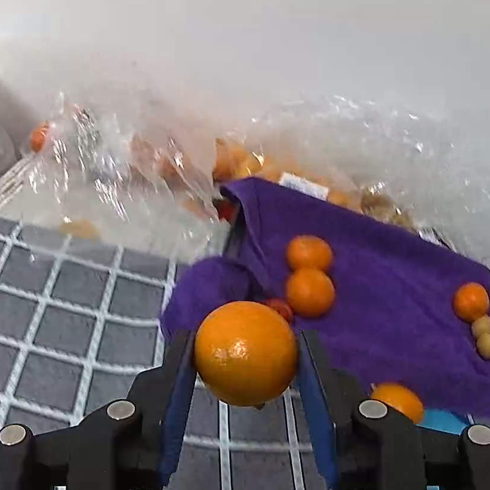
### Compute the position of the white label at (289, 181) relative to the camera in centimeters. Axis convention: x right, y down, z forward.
(5.0, -7.6, 41.7)

